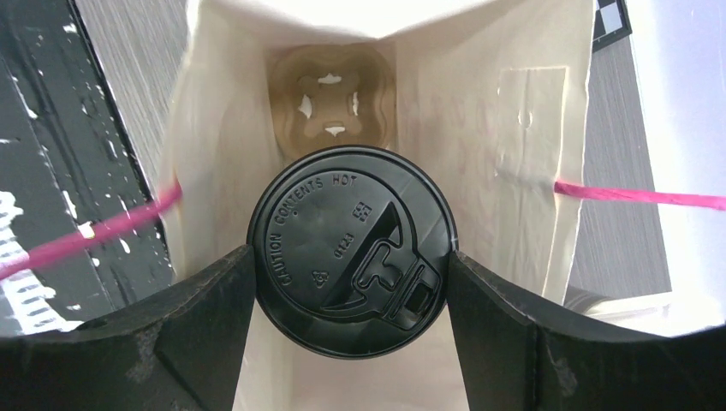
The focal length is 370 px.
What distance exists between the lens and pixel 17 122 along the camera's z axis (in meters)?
0.310

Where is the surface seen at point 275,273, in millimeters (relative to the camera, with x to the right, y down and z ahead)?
(-32, 25, 143)

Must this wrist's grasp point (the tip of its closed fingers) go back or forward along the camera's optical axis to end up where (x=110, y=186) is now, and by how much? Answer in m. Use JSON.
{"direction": "forward", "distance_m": 0.190}

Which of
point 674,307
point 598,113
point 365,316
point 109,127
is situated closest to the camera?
point 365,316

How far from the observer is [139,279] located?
35.2 centimetres

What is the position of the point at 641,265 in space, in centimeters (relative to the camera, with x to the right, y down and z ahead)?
(47.0, 9.2, 60.7)

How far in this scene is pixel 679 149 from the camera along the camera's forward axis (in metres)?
0.575

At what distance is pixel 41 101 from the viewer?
0.317 m

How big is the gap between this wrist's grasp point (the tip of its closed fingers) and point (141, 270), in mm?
291

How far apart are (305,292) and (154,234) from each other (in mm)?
276

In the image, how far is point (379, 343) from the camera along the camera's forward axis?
139 mm

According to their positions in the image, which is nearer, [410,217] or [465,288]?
[465,288]

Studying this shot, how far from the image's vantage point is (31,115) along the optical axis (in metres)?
0.315

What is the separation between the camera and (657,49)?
0.558 m

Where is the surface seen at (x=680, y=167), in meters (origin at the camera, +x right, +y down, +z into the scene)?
(0.513, -0.068, 0.584)

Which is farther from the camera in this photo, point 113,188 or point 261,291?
point 113,188

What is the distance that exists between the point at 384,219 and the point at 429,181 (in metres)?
0.023

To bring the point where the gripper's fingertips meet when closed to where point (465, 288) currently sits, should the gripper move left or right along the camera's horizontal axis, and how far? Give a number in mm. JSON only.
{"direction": "right", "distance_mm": 37}

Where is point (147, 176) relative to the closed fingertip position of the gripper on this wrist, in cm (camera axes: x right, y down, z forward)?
(-19.7, -5.0, 20.0)

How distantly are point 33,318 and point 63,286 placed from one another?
3.5cm

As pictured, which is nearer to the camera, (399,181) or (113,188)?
(399,181)

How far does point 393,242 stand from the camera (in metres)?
0.144

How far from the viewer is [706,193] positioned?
1.850 feet

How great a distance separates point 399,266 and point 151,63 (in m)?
0.333

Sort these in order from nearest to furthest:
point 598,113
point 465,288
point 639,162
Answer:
point 465,288 < point 598,113 < point 639,162

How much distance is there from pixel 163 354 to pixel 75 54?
0.367 m
